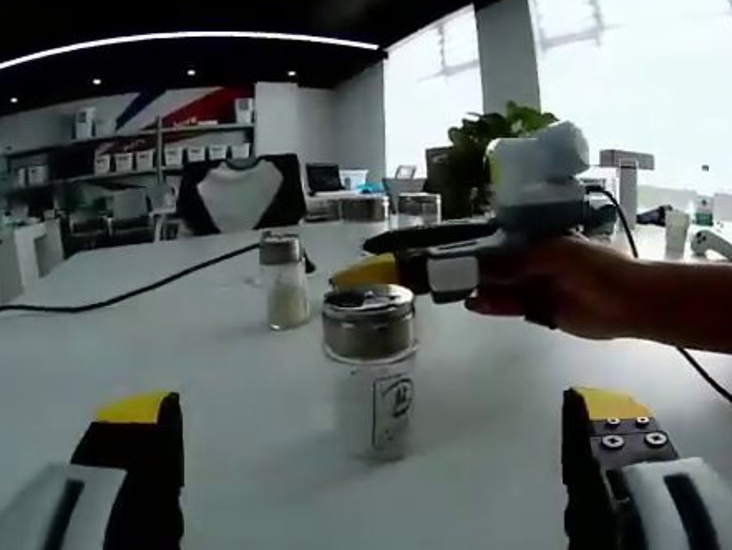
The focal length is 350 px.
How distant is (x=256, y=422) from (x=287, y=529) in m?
0.09

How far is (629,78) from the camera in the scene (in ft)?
4.99

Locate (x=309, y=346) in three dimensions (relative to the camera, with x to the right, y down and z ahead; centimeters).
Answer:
(-5.0, 6.4, 30.4)

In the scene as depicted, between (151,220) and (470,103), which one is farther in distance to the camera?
(151,220)

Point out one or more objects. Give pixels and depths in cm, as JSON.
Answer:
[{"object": "white tabletop", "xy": [248, 510], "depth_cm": 13.0}, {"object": "seasoning bottle", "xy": [372, 369], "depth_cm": 15.0}]

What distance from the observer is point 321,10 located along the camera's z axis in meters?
2.95

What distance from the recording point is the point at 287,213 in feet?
3.75

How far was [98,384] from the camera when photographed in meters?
0.21

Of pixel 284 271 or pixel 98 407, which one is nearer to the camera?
pixel 98 407

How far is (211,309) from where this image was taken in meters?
0.39

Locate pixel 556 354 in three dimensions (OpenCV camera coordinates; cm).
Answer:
(15.8, 7.0, 25.6)

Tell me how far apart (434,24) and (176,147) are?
3.68 meters

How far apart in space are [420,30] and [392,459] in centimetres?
408.1

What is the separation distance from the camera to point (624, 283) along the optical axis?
17.6cm

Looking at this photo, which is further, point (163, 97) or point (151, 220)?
point (163, 97)

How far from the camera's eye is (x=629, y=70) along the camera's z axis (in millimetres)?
1498

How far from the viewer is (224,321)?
357 millimetres

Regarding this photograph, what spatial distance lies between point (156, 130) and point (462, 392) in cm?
500.1
